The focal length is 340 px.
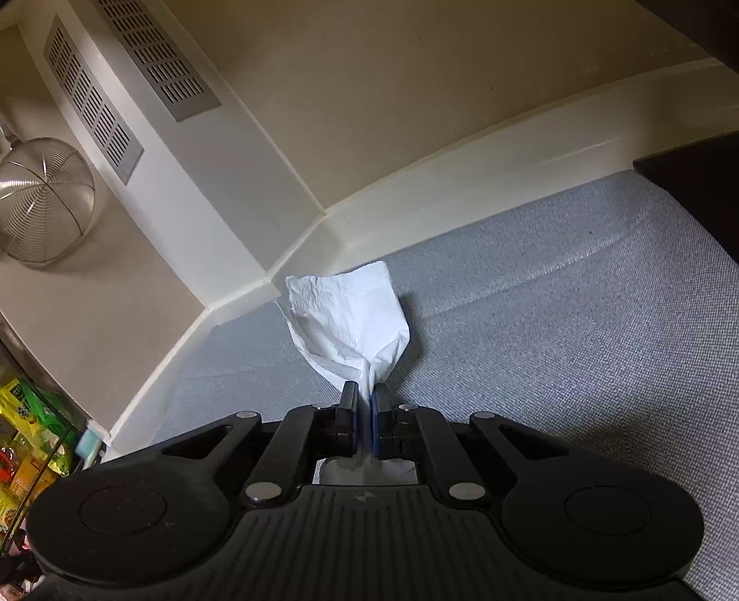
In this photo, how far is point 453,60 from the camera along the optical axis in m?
0.280

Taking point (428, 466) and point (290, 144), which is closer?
point (428, 466)

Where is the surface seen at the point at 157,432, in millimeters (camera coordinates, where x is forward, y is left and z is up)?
(325, 239, -139)

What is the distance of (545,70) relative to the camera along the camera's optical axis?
0.252 m

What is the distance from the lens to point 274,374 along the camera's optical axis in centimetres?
26.7

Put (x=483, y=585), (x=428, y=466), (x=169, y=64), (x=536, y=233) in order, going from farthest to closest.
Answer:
(x=169, y=64) > (x=536, y=233) > (x=428, y=466) > (x=483, y=585)

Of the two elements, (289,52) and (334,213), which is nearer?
(289,52)

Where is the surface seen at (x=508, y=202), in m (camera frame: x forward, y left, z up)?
(0.330, -0.147, 0.113)

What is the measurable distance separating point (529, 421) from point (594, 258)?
0.100 meters

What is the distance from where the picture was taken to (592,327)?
0.428 ft

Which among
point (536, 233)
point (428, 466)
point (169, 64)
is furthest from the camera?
point (169, 64)

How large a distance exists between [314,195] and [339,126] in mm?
105

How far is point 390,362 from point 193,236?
1.045ft

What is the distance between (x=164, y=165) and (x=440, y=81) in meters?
0.310

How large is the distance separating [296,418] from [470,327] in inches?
4.78

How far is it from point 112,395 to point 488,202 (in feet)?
1.586

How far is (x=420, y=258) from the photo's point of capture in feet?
0.855

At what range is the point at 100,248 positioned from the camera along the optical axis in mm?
339

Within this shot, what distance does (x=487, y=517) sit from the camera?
0.049 m

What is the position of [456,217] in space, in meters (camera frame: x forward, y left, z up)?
(0.370, -0.099, 0.104)

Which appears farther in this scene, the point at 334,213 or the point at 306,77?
the point at 334,213

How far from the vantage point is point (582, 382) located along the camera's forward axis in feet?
0.380

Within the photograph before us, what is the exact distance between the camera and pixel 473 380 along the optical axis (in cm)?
15.4
